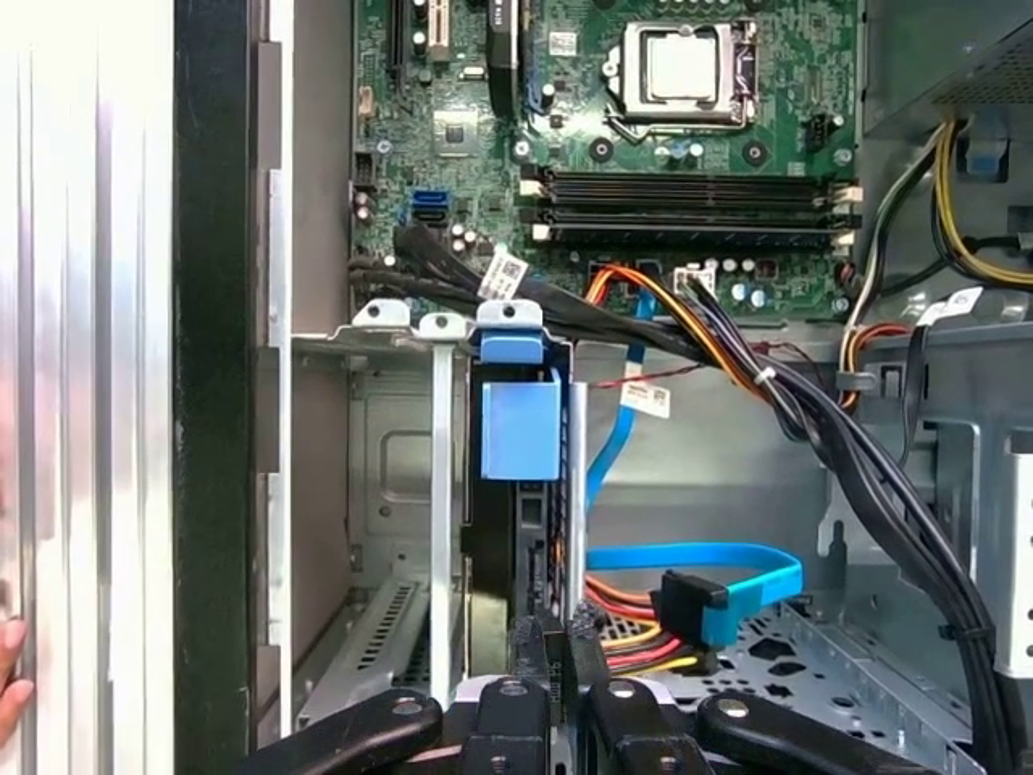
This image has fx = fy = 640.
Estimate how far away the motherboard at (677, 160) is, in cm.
30.8
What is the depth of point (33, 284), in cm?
32.7
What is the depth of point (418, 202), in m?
0.301
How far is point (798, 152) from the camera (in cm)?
30.9
